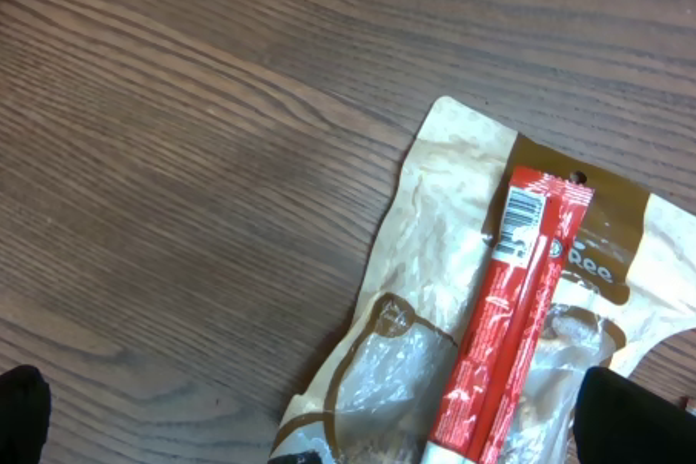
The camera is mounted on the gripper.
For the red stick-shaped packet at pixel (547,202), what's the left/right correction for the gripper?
Something like 0.10 m to the right.
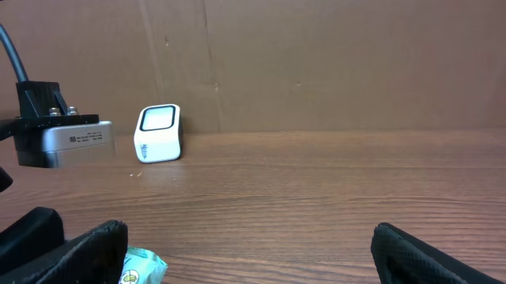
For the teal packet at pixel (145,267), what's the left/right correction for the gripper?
Something like 0.07 m to the left.
